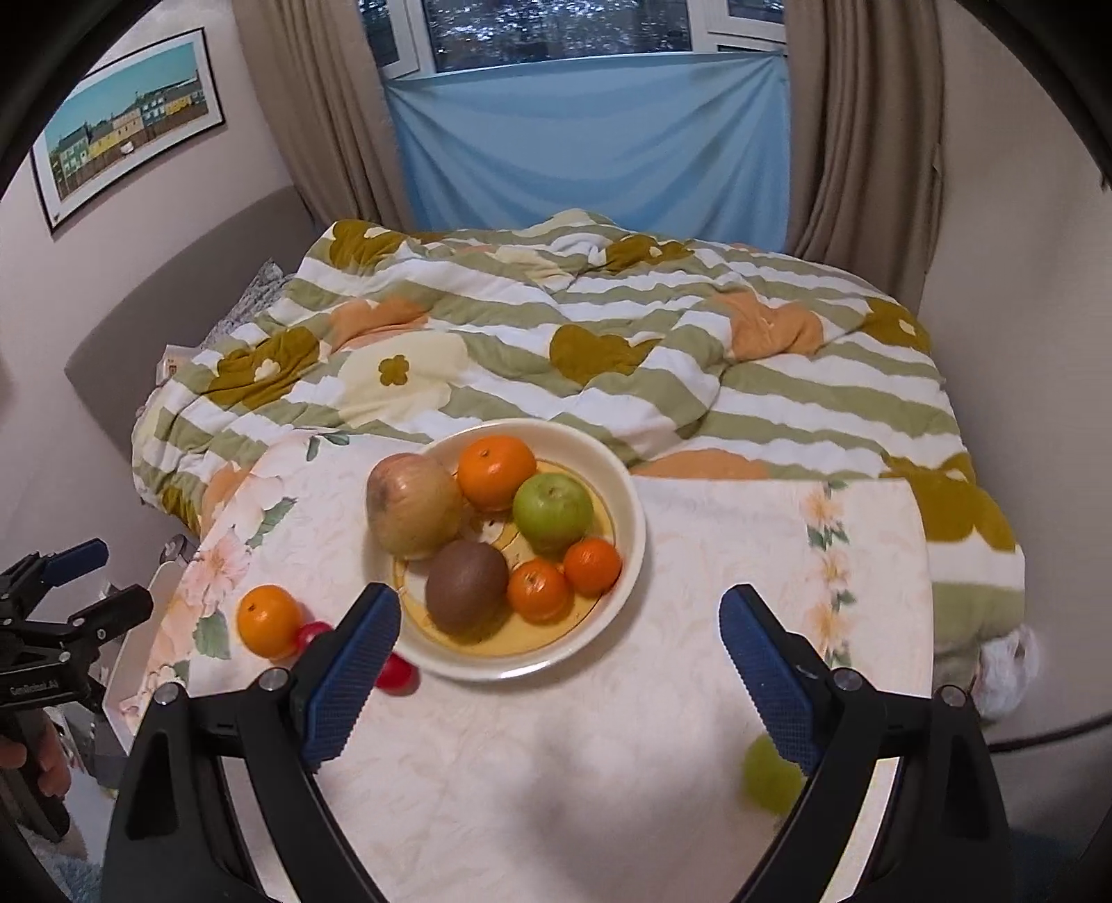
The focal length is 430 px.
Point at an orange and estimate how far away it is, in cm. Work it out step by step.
Pixel: (497, 471)
Edges: (469, 504), (516, 436)
Size in the image = √((516 - 469)² + (504 - 436)²) = 83 px
True size ≈ 5.8 cm
Depth = focal length · true size / size in the image = 430 · 5.8 / 83 = 30.0 cm
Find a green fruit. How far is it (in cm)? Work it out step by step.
Pixel: (554, 512)
Edges: (527, 479), (578, 540)
Size in the image = √((578 - 527)² + (540 - 479)²) = 80 px
True size ≈ 5.0 cm
Depth = focal length · true size / size in the image = 430 · 5.0 / 80 = 26.9 cm
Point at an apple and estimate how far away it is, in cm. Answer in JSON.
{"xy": [414, 505], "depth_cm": 25.0}
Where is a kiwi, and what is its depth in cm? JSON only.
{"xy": [467, 585], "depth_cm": 23.9}
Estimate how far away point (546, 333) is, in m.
0.71
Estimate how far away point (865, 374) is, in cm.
60.4
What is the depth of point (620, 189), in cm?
114.9
